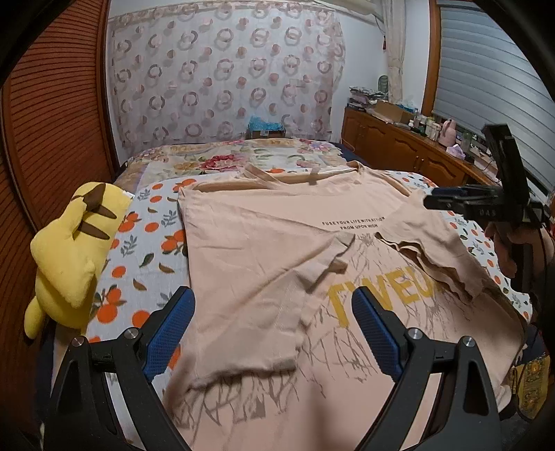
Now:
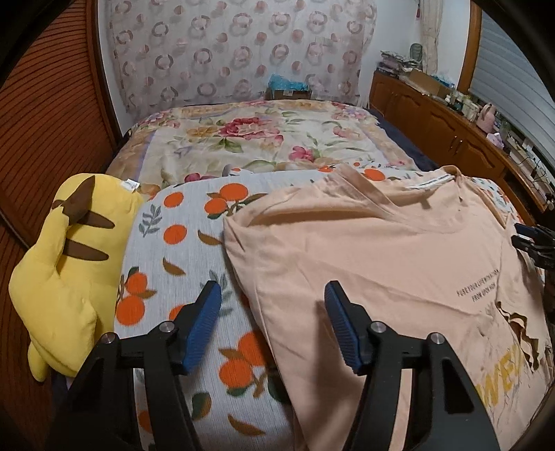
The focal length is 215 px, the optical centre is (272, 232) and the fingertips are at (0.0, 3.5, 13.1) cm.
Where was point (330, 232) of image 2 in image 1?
[233, 194]
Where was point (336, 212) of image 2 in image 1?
[239, 186]
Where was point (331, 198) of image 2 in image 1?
[236, 179]
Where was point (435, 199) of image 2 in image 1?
[325, 180]
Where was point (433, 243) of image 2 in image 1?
[308, 199]
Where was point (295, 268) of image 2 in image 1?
[207, 204]
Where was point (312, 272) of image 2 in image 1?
[215, 206]
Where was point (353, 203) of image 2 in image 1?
[248, 180]
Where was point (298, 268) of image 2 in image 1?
[208, 204]
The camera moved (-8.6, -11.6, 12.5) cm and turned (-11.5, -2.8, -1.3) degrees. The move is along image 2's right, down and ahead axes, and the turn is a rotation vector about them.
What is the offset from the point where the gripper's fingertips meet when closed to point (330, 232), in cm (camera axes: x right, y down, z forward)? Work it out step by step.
Match in image 1: (233, 194)
Lens distortion: small
Corrected for the turn = (233, 194) rotated by (11.5, 2.8, 1.3) degrees = (243, 147)
Disparity in x = 243 - 330 = -87 px
Pixels from centre = 243 - 272 = -29 px
Depth = (focal length · move right - pixels from centre · move ahead) / disparity = (215 · (-8.6) - (-29) · 12.5) / (-87) = (-1849 - (-362.5)) / (-87) = -1486.5 / (-87) = 17.1 cm
Right of the camera = (x - centre x) · depth / focal length = (330 - 272) · 17.1 / 215 = 4.6 cm
Down from the camera = (y - centre y) · depth / focal length = (232 - 232) · 17.1 / 215 = 0.0 cm
From the fingertips = (right, down, depth) - fingertips = (4.6, 0.0, 17.1) - (0.0, 3.5, 13.1) = (4.6, -3.5, 4.0) cm
Would closing now pinch that exact spot? no
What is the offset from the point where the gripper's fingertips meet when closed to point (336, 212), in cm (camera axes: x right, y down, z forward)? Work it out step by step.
Match in image 1: (239, 186)
Lens distortion: small
Corrected for the turn = (239, 186) rotated by (11.5, 2.8, 1.3) degrees = (249, 138)
Disparity in x = 249 - 336 = -87 px
Pixels from centre = 249 - 272 = -23 px
Depth = (focal length · move right - pixels from centre · move ahead) / disparity = (215 · (-8.6) - (-23) · 12.5) / (-87) = (-1849 - (-287.5)) / (-87) = -1561.5 / (-87) = 17.9 cm
Right of the camera ≈ 5.5 cm
Down from the camera ≈ -1.7 cm
From the fingertips = (right, down, depth) - fingertips = (5.5, -1.7, 17.9) - (0.0, 3.5, 13.1) = (5.5, -5.2, 4.8) cm
Would closing now pinch that exact spot? no
